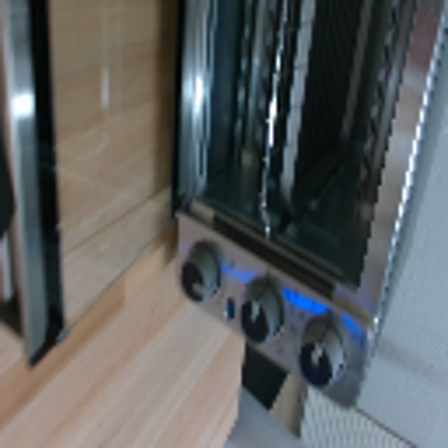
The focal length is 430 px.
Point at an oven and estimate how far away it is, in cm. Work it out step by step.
Position in the image: (302, 124)
Opposite edges: (172, 192), (403, 203)
Size in pixels = √((403 − 172)² + (203 − 192)²) = 231 px
Physical size ≈ 20.4 cm
Depth = focal length × physical size ÷ size in pixels = 430 × 20.4 ÷ 231 = 38.0 cm
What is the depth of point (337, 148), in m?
0.552
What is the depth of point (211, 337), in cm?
61.9
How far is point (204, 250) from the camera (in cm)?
40.7
